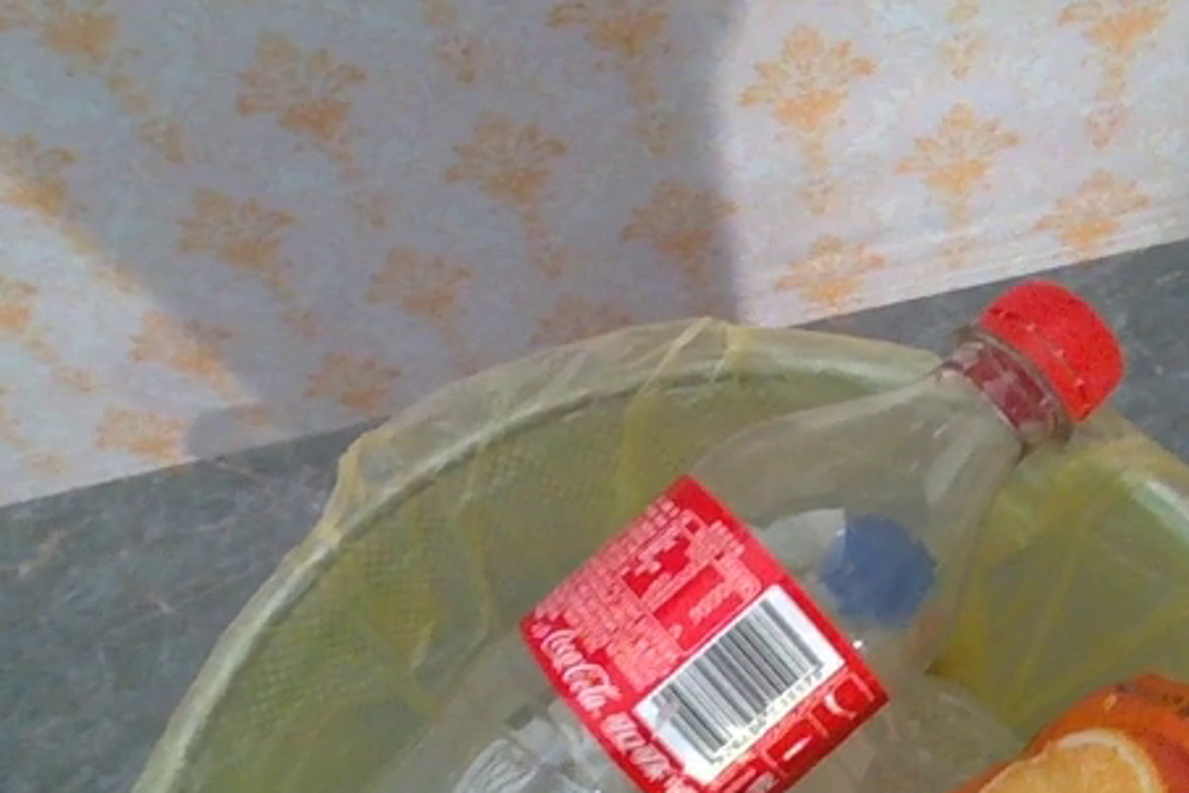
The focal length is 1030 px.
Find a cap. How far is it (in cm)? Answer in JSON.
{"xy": [1053, 329], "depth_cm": 19.9}
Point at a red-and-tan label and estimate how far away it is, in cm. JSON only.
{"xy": [686, 649], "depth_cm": 18.1}
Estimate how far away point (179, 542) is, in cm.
63.2
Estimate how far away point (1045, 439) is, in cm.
21.0
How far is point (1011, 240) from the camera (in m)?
0.560
